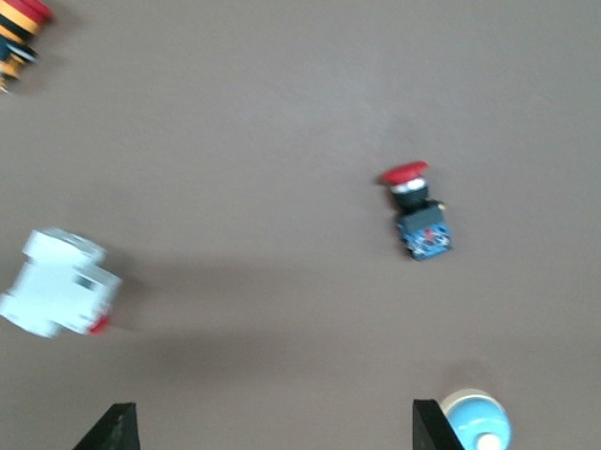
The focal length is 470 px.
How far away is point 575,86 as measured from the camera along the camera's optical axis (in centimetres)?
40.8

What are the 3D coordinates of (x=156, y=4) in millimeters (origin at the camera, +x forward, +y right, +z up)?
(382, -117, 178)

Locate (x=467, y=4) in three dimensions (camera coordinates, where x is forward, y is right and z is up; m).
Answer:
(0.397, 0.141, 0.187)

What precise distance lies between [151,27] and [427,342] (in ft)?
1.180

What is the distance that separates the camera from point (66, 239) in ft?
1.218

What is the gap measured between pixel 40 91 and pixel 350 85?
0.254m

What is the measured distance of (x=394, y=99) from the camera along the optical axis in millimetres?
400

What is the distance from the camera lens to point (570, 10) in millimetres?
402

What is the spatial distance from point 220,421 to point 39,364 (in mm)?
165

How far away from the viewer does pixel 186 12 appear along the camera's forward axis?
0.384 meters

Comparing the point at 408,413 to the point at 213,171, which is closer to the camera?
the point at 213,171

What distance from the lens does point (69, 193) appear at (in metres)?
0.391

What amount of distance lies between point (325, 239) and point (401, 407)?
17.3cm

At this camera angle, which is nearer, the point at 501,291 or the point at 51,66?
the point at 51,66

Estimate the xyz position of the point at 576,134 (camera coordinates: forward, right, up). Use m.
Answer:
(0.412, 0.245, 0.080)

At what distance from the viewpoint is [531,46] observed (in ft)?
1.321

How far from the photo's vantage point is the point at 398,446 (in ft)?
1.408

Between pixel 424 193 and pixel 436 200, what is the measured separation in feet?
0.053

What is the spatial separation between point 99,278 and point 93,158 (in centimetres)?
10.0

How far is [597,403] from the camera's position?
1.432 ft

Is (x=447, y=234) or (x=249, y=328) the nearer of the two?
(x=447, y=234)
